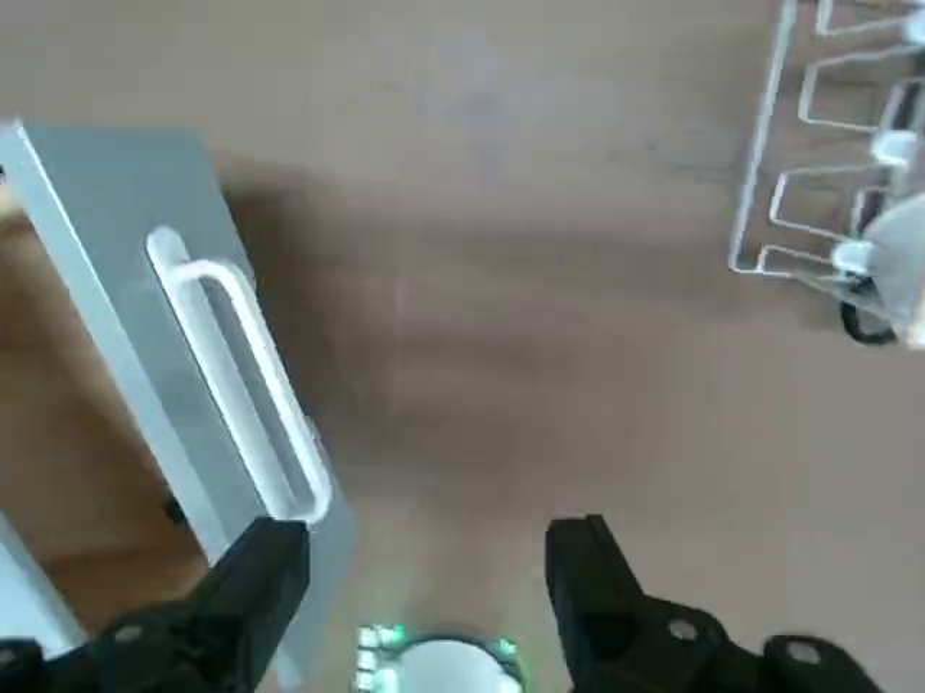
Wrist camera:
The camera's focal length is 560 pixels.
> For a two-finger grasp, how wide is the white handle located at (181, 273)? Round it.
About 4 cm
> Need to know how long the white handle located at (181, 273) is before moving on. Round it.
About 16 cm
